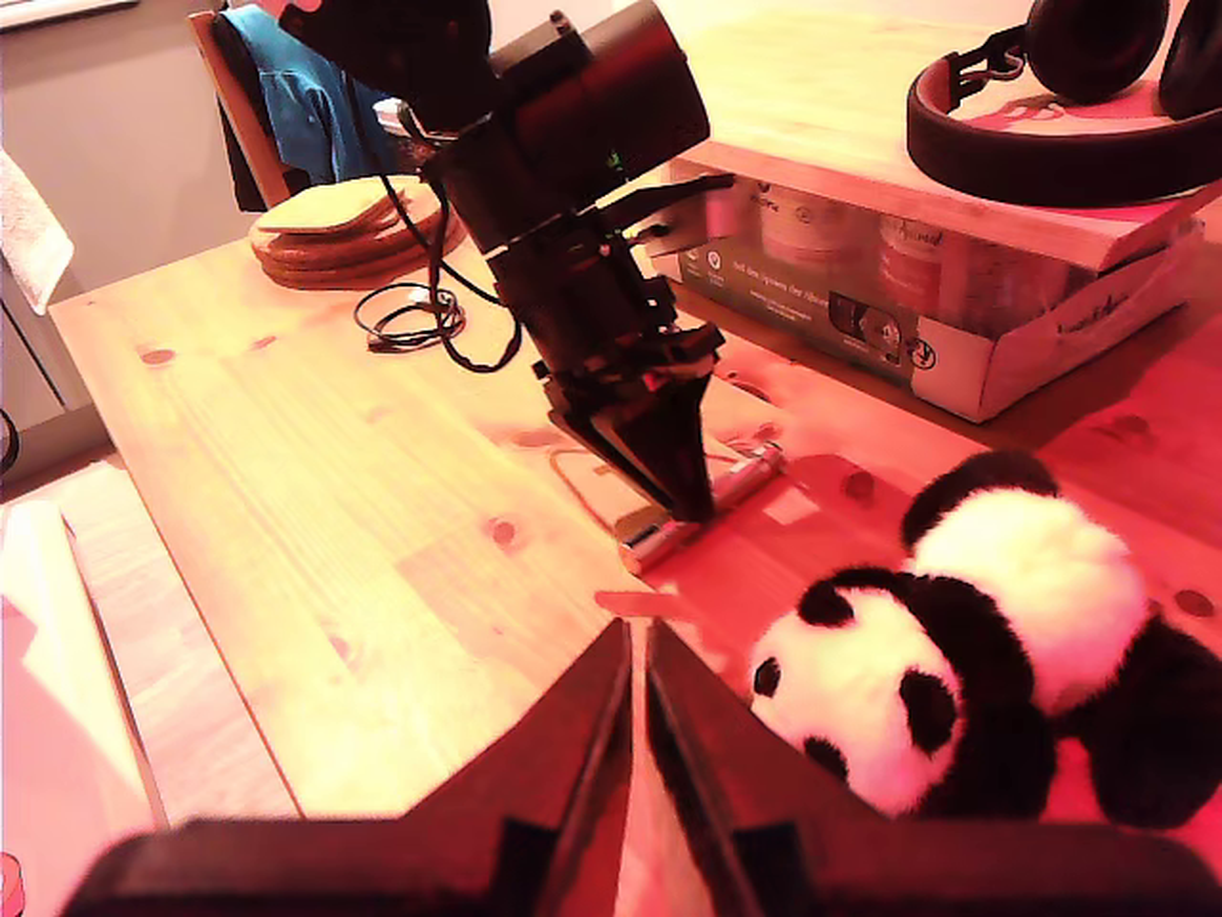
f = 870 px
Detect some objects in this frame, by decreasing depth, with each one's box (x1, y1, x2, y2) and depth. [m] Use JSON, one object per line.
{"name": "white towel", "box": [0, 149, 74, 315], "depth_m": 1.586}
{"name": "round wooden coaster", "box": [254, 176, 424, 235], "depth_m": 0.811}
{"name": "wooden board", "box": [684, 10, 1172, 269], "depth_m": 0.553}
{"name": "wooden board", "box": [53, 243, 1222, 814], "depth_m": 0.466}
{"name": "black headphones", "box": [907, 0, 1222, 206], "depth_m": 0.463}
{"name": "black and white panda plush", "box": [752, 453, 1222, 827], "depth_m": 0.289}

